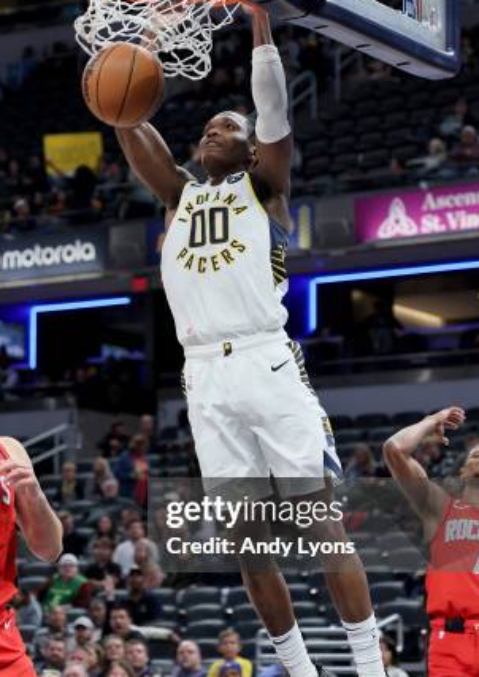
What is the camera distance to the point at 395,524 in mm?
14527

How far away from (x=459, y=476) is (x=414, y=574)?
22.5 feet

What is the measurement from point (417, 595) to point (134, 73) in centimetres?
957

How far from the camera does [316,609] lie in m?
15.4

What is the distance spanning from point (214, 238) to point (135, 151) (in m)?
0.55

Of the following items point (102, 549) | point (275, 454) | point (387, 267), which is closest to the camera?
point (275, 454)

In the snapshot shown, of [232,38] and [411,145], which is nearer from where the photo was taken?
[411,145]

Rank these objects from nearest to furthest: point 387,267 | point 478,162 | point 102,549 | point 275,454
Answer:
point 275,454, point 102,549, point 478,162, point 387,267

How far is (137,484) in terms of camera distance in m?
19.1

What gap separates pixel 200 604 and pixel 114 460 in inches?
178

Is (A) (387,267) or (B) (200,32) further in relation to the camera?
(A) (387,267)

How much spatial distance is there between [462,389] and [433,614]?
45.3 ft

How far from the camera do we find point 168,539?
13423 millimetres

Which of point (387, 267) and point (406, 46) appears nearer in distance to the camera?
point (406, 46)

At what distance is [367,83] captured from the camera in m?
25.9

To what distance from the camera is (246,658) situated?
1447 centimetres

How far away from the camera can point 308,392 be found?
6.58 metres

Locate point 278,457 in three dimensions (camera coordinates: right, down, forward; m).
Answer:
(0.15, 0.45, 6.43)

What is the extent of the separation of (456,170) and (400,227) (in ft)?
3.31

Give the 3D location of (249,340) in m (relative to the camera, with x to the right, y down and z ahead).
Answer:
(0.04, 0.01, 6.54)

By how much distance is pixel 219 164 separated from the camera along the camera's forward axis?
6776 millimetres

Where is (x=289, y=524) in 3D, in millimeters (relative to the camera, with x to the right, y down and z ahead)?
(192, 715, 6566)

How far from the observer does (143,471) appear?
19.3 m
